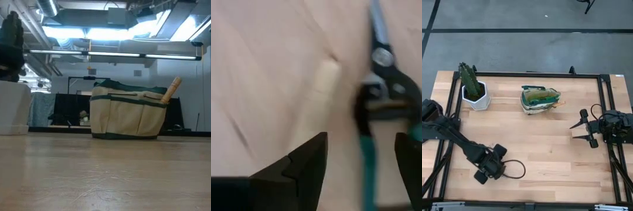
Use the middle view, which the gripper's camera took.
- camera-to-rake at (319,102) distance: 13.3cm
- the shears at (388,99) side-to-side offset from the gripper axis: 2.0cm right
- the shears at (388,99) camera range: 12.6cm
